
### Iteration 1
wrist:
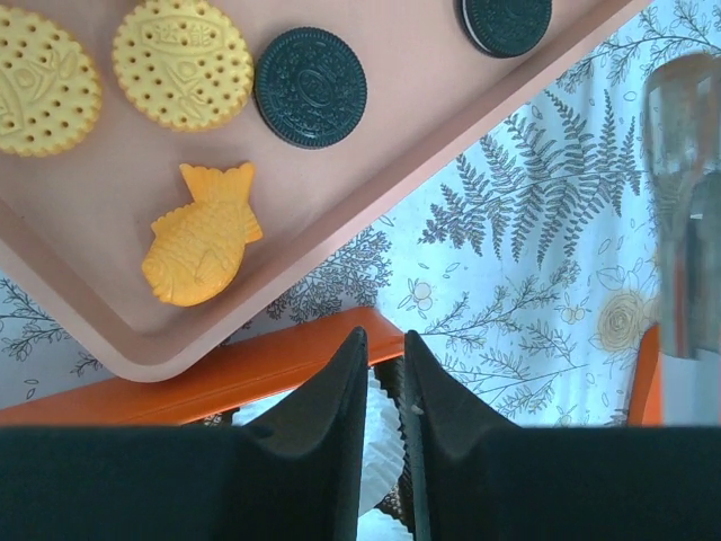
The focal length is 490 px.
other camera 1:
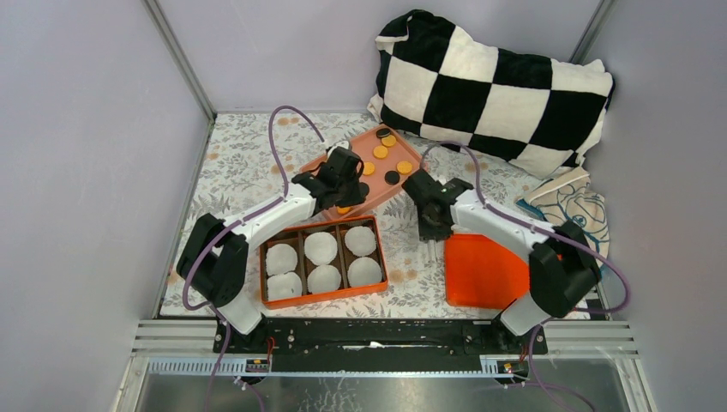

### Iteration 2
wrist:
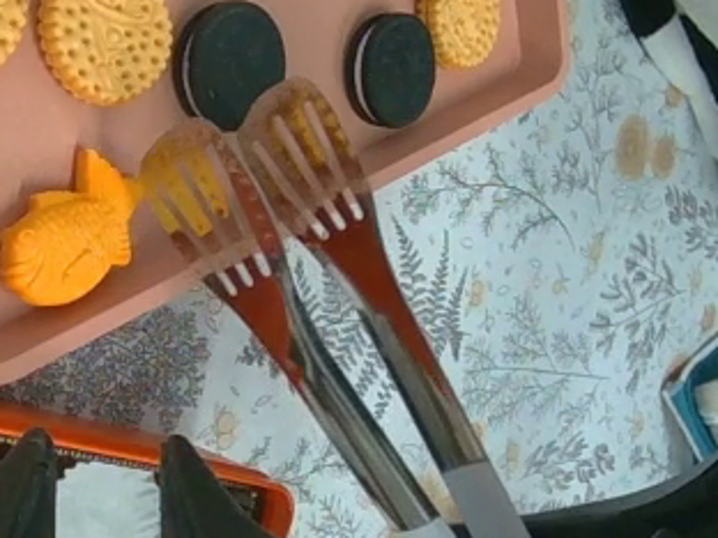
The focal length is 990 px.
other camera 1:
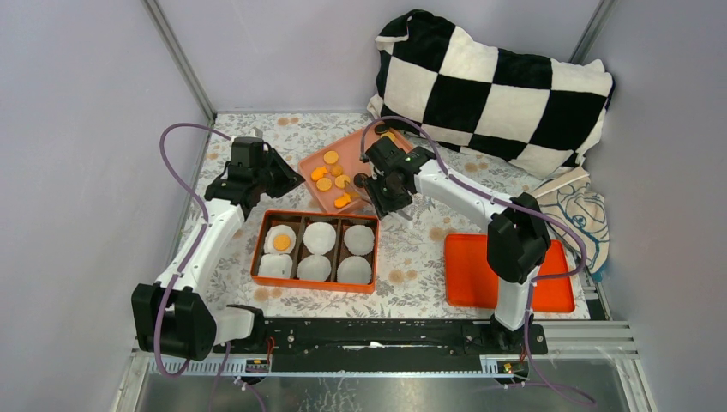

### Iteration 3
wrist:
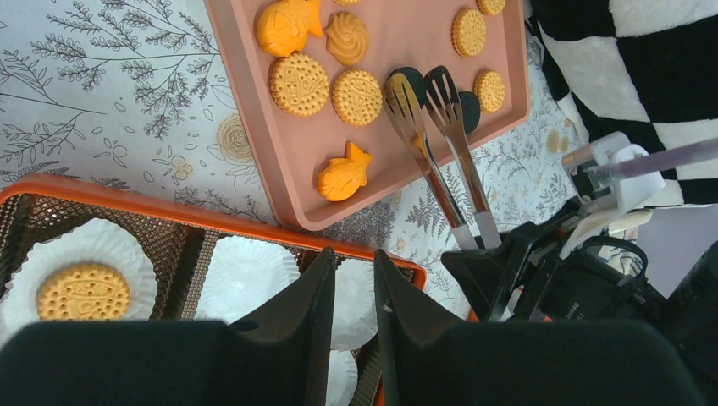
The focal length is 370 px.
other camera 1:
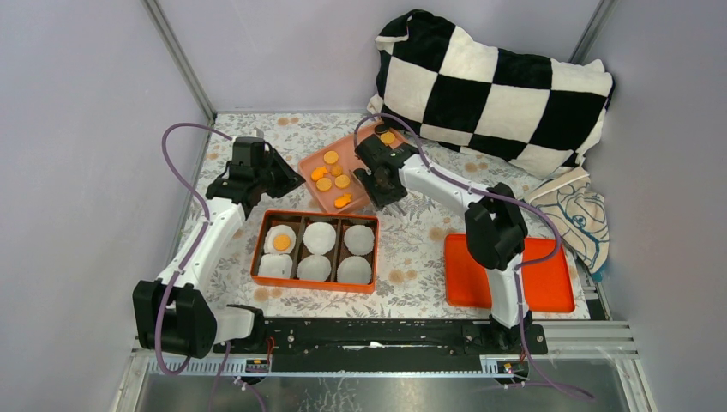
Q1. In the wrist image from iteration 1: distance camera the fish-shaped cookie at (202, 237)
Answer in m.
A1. About 0.190 metres

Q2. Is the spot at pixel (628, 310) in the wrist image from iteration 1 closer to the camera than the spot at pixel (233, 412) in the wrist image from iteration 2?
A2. Yep

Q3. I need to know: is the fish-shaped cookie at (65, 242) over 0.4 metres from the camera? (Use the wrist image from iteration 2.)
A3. Nope

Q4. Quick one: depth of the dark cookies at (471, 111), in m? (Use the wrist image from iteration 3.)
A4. About 0.401 metres

